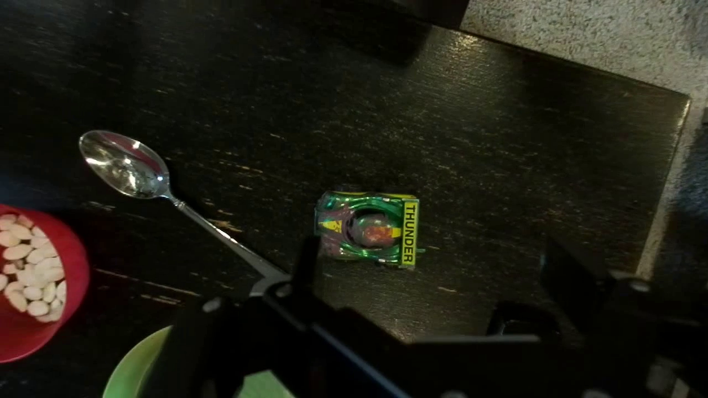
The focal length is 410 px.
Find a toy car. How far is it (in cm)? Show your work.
Position in the image: (365, 220)
Edges: (315, 225), (416, 232)
Size in pixels = sqrt((416 - 315)^2 + (232 - 225)^2) = 101 px
True size: about 7.7 cm
Distance from the camera = focal length * true size / size in pixels = 410 * 7.7 / 101 = 31.3 cm
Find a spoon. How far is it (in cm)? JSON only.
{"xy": [126, 163], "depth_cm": 31.5}
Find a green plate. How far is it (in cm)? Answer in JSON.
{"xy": [124, 377], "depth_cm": 33.6}
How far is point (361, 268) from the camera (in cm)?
34.5
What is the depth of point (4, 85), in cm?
32.7
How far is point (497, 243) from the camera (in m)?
0.343
